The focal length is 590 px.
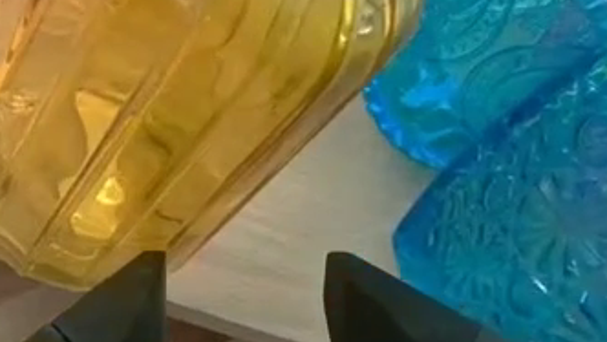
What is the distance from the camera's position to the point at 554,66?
0.509ft

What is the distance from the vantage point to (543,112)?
147mm

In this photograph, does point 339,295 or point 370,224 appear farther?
point 370,224

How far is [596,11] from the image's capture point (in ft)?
0.482

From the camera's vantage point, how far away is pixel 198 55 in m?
0.079

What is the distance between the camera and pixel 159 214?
100mm

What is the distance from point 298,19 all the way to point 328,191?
4.37 inches

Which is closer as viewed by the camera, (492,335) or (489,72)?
(492,335)

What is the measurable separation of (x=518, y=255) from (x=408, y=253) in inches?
1.47

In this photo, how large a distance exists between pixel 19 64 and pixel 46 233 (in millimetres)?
32

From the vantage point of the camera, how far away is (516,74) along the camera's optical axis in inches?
6.40

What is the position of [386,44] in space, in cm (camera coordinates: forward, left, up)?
(8.6, -1.1, 1.8)

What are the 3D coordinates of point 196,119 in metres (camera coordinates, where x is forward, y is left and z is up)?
(0.086, 0.016, 0.008)

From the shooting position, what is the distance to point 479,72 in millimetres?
170

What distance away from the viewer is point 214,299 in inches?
5.79

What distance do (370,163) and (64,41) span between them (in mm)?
133

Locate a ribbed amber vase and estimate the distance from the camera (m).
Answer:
(180, 42), 0.077 m

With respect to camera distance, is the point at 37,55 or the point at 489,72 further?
the point at 489,72
